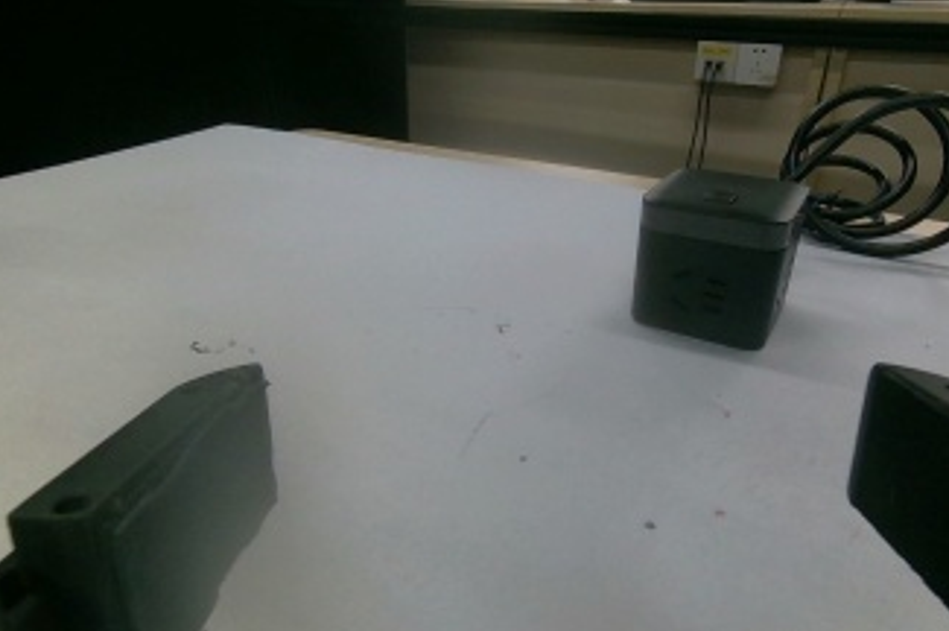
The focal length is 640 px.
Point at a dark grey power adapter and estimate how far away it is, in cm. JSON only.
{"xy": [722, 217], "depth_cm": 24.5}
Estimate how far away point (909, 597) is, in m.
0.158
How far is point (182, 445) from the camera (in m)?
0.069
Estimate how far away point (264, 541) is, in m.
0.178
